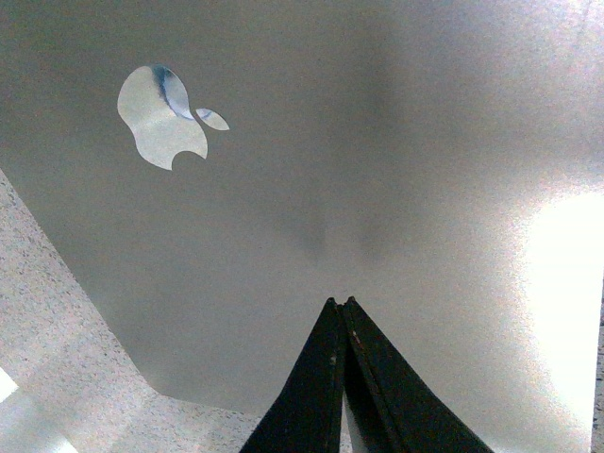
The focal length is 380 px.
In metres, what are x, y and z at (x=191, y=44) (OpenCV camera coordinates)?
(-0.029, -0.049, 0.099)

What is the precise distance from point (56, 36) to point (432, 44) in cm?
11.2

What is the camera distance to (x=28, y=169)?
0.522 feet

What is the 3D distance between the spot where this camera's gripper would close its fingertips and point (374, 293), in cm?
2.1

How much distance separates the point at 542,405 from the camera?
0.384ft

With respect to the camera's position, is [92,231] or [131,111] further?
[92,231]

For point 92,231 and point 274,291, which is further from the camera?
point 92,231

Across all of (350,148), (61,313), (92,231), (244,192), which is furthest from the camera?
(61,313)

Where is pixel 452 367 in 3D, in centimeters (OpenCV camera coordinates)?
(4.9, 4.4, 12.2)

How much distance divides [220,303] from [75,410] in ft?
0.938

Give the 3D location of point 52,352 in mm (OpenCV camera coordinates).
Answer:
(-192, 93, 287)

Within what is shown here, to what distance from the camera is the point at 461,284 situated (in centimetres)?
10.5

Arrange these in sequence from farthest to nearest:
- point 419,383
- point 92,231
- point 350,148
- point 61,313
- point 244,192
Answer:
point 61,313, point 92,231, point 244,192, point 350,148, point 419,383

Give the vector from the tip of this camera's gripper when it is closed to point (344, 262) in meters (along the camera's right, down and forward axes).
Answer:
(0.004, -0.012, 0.014)

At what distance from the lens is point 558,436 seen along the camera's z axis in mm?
121

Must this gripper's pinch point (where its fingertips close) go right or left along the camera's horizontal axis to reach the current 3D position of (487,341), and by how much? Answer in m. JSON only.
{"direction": "right", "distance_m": 0.046}

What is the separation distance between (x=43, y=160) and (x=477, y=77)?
15.9 centimetres

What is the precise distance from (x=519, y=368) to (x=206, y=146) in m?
0.116

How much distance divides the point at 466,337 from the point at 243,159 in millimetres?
86

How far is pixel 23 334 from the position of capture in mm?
291

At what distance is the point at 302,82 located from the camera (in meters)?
0.092

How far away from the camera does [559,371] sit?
109 mm

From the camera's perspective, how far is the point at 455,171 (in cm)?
9.0

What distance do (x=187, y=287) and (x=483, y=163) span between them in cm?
12.0

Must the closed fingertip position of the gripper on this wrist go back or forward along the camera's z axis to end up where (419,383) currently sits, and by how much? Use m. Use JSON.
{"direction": "back", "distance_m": 0.033}

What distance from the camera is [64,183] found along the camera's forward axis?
15.3cm
